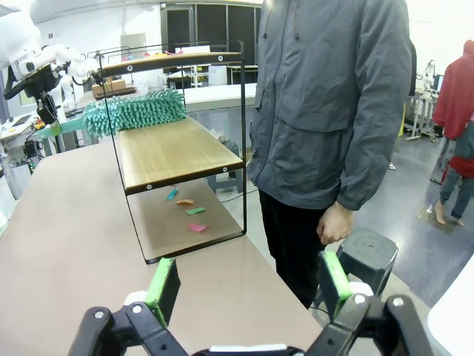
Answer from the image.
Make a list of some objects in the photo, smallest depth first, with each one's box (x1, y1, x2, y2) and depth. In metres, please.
- pink paper scrap: [189, 223, 207, 232]; 0.556 m
- gray plastic stool: [315, 228, 398, 307]; 1.052 m
- cardboard box: [92, 79, 126, 96]; 2.310 m
- gray plastic stool: [207, 140, 243, 194]; 2.451 m

